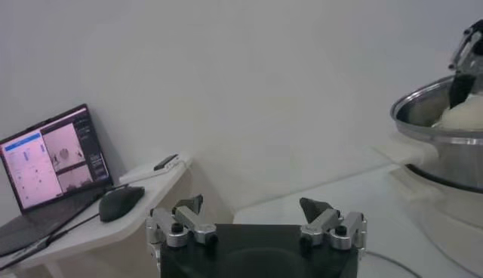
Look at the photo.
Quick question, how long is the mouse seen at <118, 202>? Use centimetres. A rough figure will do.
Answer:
9
